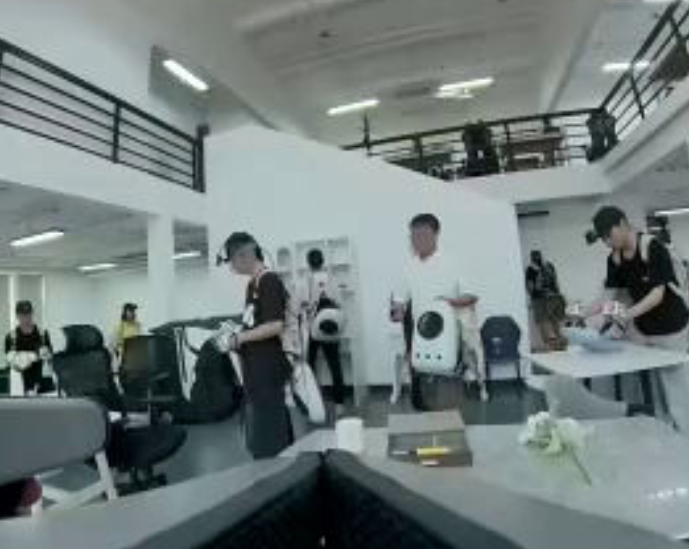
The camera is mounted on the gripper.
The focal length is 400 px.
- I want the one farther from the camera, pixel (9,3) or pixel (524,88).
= pixel (524,88)
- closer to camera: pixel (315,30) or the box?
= box
